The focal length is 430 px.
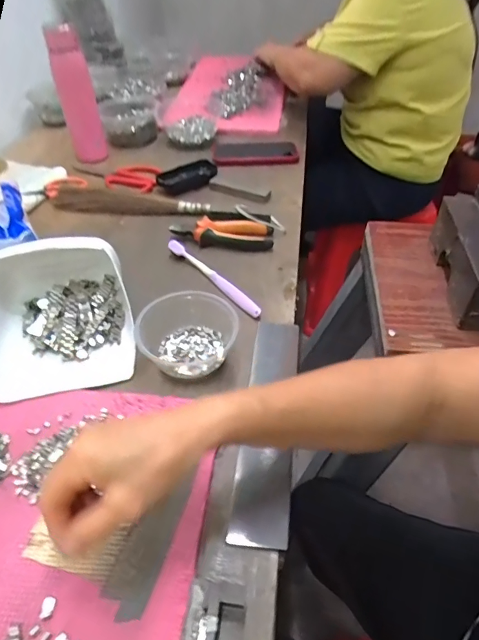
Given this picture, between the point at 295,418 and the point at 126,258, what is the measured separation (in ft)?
1.321

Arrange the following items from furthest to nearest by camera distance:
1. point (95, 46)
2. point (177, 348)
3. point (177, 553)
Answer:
point (95, 46)
point (177, 348)
point (177, 553)

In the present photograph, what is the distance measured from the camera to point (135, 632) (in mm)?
296

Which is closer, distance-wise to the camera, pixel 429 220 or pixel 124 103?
pixel 124 103

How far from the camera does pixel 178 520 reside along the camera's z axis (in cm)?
34.8

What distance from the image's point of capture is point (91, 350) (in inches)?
18.79

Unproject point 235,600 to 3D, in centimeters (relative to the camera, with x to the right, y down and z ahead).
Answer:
(-0.2, 19.5, 29.7)

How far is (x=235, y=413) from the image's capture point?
11.55 inches

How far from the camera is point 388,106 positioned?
101.4 centimetres

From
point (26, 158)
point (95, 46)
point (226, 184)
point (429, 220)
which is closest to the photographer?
point (226, 184)

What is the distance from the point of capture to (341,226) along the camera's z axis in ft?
3.890

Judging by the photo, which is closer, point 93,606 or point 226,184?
point 93,606

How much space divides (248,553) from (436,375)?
205 millimetres

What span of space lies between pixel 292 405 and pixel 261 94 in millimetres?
934

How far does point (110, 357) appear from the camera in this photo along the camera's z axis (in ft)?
1.563

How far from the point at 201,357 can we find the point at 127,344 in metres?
0.090

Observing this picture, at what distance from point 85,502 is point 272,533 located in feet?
0.512

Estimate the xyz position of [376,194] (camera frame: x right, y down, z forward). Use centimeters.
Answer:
(36.4, -33.3, 113.4)

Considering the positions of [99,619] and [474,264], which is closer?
[99,619]

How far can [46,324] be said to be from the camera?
1.605ft

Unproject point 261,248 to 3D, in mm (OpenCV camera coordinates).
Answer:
(31, -103, 618)

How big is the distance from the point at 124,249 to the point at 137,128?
0.363 m

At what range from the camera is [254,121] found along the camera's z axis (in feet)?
3.061
